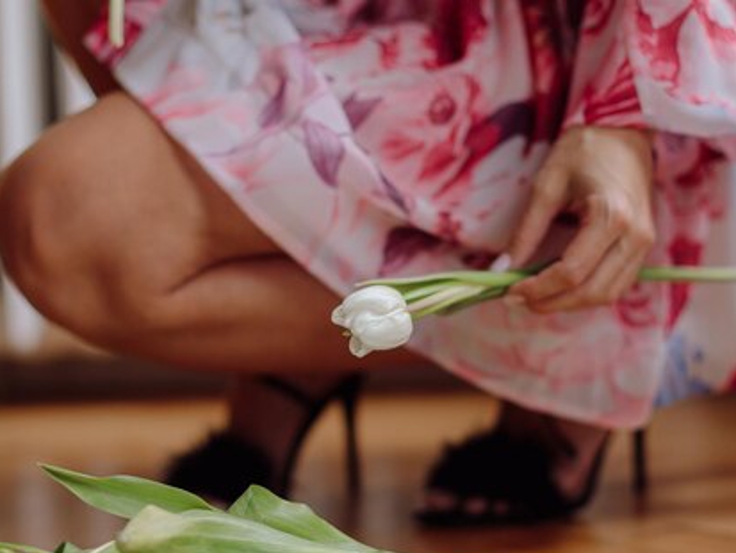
what is distance of the black high heel shoe near 515,478 to the camera
[1] 1.2 m
[2] 5.9 m
[3] 2.0 m
[4] 3.5 m
3
Depth to pixel 437,79, please.
[1] 1.9 m
[2] 15.4 m
[3] 7.6 m
[4] 3.8 m
1
So how far away from us is pixel 551,107 in this picture?
[1] 1.9 m
[2] 3.7 m
1
Estimate depth: pixel 601,357.
[1] 2.0 m
[2] 1.2 m
1
If I'm looking through this camera, how far away is pixel 631,325?
[1] 3.5 m
[2] 1.9 m
2
If you stretched a string from pixel 551,107 straight to the black high heel shoe near 515,478, how long would it be? Roughly is fine.
0.3 m
I'd like to know the distance between pixel 631,325 and pixel 437,79.
[1] 0.3 m
[2] 0.5 m
[3] 1.1 m
1
